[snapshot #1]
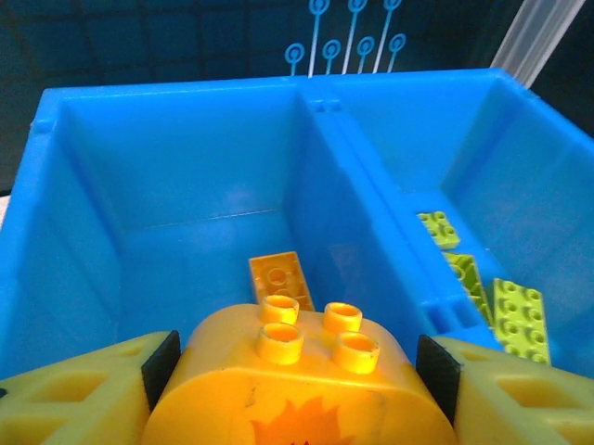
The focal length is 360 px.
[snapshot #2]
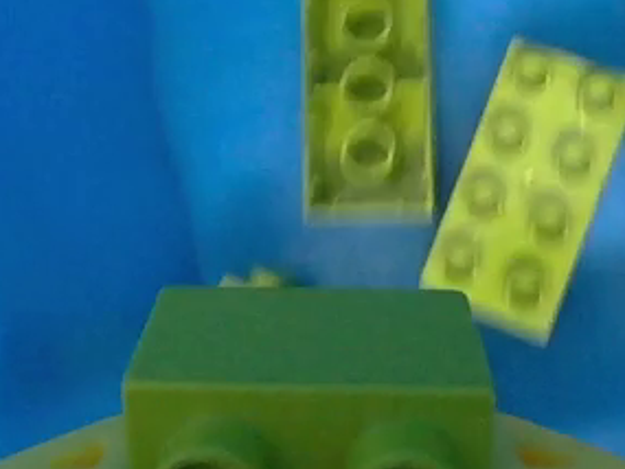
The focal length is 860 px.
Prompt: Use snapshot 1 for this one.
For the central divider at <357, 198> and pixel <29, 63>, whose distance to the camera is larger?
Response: pixel <29, 63>

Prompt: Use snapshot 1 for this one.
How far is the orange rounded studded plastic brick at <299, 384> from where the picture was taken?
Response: approximately 6.5 centimeters

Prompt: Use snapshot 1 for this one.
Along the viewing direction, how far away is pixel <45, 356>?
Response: approximately 13.3 centimeters

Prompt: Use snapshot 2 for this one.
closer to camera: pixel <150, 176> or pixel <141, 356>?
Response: pixel <141, 356>

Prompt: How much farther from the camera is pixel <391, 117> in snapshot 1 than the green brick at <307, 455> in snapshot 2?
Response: 18.9 centimeters

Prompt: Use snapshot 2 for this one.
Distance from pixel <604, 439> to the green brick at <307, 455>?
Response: approximately 16.4 centimeters

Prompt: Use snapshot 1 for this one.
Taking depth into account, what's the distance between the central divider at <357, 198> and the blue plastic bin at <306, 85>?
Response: approximately 9.9 centimeters

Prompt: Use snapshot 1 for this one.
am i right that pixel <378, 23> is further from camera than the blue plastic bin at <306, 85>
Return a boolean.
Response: true

